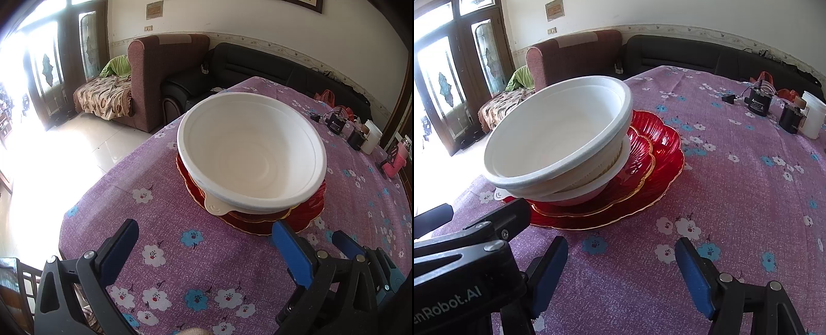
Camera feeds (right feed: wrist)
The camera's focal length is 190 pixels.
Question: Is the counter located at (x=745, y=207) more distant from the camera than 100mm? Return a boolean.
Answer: true

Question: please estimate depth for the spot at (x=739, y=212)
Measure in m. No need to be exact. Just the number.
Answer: 0.17

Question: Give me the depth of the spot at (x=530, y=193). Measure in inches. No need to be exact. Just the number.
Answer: 5

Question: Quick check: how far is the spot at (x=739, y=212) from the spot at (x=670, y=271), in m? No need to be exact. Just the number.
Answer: 0.10

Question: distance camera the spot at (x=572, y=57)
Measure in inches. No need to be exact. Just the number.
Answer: 48

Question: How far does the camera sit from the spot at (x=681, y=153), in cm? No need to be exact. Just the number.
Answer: 18

